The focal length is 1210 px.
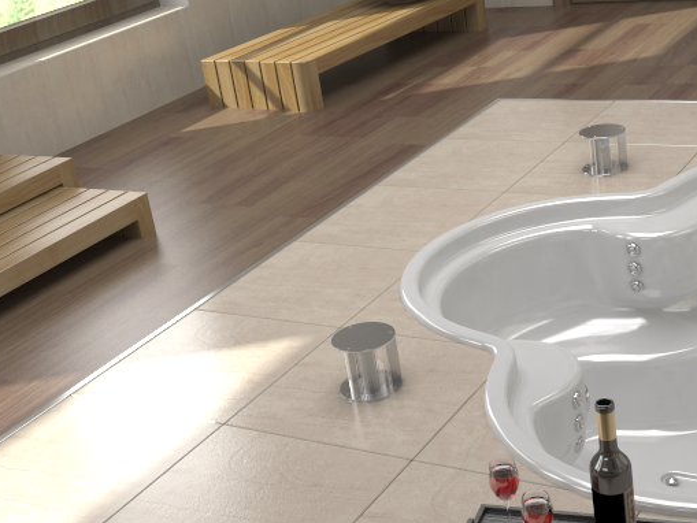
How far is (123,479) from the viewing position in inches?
104

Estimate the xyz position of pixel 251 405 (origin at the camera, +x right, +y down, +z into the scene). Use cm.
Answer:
(-23, 34, 285)

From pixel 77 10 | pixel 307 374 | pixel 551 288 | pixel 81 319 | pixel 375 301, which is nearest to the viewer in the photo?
pixel 307 374

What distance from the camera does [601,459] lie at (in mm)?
2014

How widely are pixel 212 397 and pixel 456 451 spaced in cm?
68

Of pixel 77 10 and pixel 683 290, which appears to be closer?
pixel 683 290

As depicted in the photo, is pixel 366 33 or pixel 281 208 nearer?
pixel 281 208

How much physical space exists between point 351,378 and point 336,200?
55.9 inches

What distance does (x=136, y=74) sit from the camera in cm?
560

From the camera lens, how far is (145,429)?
2.83 metres

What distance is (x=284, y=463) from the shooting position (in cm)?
259

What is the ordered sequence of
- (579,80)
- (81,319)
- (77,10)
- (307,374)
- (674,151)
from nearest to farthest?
(307,374), (81,319), (674,151), (579,80), (77,10)

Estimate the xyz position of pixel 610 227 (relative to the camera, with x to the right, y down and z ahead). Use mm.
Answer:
(786, -101, 3627)

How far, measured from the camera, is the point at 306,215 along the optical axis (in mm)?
4015

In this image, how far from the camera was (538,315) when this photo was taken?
3.76 m

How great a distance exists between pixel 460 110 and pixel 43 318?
80.4 inches

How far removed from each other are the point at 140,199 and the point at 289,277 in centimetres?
76

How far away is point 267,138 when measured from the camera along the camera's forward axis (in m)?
4.94

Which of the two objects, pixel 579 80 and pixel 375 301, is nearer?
pixel 375 301

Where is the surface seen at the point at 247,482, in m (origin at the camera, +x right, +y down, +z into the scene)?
(-0.21, 0.46, 2.54)

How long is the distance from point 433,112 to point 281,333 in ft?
6.43

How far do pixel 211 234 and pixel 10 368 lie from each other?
930mm

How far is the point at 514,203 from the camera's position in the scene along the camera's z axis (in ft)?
12.5
